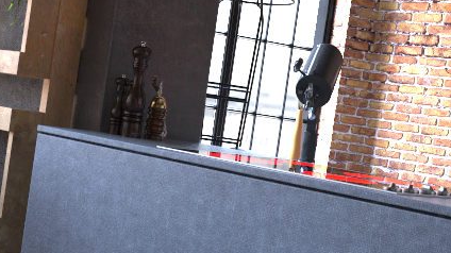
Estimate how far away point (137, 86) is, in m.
2.729
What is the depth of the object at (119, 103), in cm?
281.2
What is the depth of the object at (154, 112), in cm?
283.5
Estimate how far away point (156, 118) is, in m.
2.861
